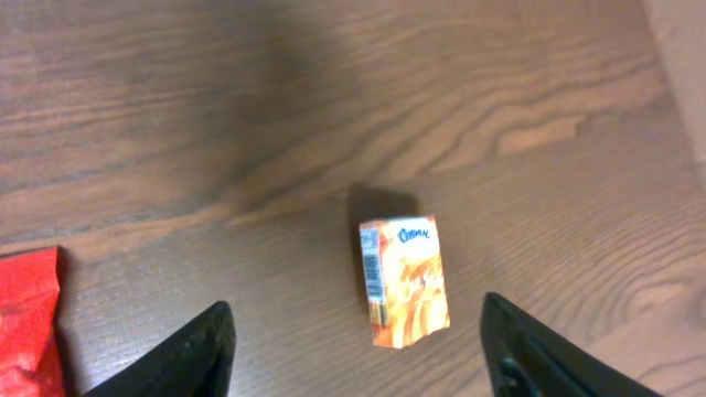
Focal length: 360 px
With depth held fixed, what translation aligns the gripper with the red sachet near [30, 364]? Answer in a sentence.
In the wrist camera view, aligning the jaws with the red sachet near [30, 364] takes a move of 14.3 centimetres to the left and 6.3 centimetres down.
Does the TCP fall short of the red sachet near [30, 364] after 6.9 centimetres along its heading? True or false?
False
